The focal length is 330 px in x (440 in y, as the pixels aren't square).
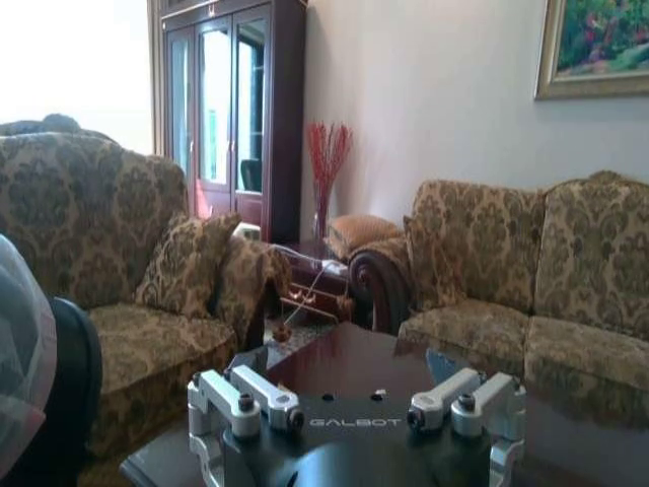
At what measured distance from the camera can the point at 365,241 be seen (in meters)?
2.136

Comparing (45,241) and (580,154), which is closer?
(45,241)

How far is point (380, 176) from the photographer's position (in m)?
2.620

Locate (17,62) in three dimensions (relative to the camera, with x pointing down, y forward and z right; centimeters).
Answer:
(-112.6, 265.5, -249.8)

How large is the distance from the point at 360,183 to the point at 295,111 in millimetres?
755

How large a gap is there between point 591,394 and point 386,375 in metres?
0.817

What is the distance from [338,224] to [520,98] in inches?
51.58

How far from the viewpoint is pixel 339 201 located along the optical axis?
2847 mm

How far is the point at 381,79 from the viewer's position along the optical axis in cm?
256.1

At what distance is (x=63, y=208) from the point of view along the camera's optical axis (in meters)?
1.335

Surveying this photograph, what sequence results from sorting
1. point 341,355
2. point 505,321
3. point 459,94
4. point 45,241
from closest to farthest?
point 341,355, point 45,241, point 505,321, point 459,94

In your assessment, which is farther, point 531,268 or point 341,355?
point 531,268

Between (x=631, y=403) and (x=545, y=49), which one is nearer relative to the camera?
(x=631, y=403)

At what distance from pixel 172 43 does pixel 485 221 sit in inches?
126.04

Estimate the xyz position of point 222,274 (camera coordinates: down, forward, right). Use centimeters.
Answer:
(8.5, 146.8, -46.8)

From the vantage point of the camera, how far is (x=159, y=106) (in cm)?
344.3

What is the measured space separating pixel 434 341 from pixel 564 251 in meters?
0.870

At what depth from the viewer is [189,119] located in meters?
3.232

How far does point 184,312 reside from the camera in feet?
4.528

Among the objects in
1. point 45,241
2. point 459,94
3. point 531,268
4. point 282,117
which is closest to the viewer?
point 45,241

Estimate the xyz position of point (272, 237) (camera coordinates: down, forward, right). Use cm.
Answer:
(-7.0, 275.6, -46.1)

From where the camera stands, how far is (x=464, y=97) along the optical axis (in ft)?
7.379

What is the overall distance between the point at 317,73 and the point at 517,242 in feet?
6.273
